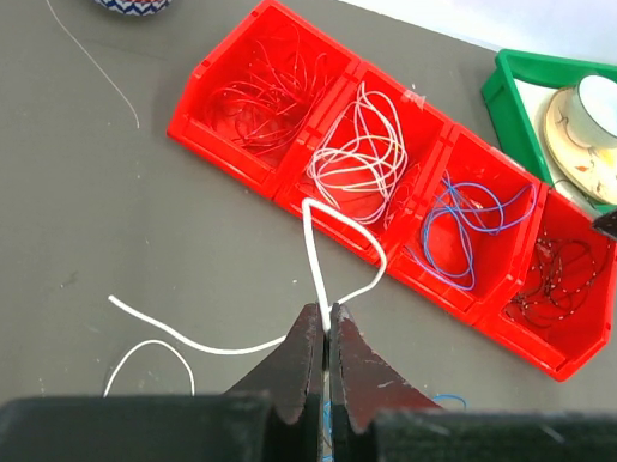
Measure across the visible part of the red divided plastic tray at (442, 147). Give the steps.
Real span ≈ 47.8 cm
Edge pixels: (207, 57), (610, 326)
Span in pixels = √((610 − 207)² + (326 − 57)²) = 485 px
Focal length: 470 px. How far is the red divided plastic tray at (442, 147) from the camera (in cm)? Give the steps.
Depth = focal length × real span ÷ span in pixels = 470 × 47.8 ÷ 485 = 46.3 cm
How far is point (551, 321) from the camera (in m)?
0.545
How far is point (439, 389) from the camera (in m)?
0.474
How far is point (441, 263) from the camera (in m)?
0.525
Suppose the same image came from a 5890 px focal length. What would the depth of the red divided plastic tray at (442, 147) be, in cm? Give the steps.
Depth = focal length × real span ÷ span in pixels = 5890 × 47.8 ÷ 485 = 580.5 cm
